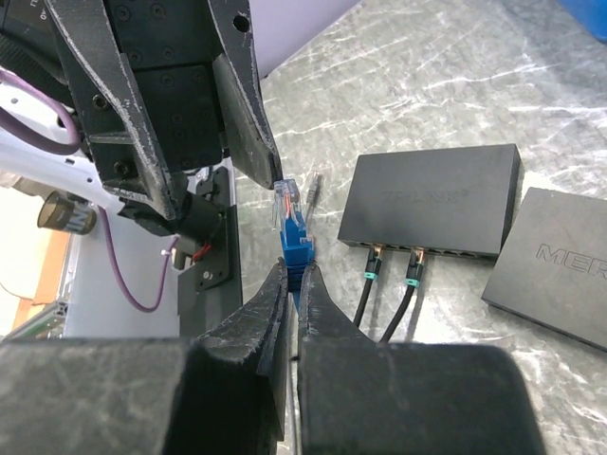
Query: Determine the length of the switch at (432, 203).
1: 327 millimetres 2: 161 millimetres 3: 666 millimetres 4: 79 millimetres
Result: 2
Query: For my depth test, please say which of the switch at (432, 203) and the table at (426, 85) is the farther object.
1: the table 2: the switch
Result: 1
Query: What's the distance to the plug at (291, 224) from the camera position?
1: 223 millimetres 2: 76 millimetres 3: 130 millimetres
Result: 3
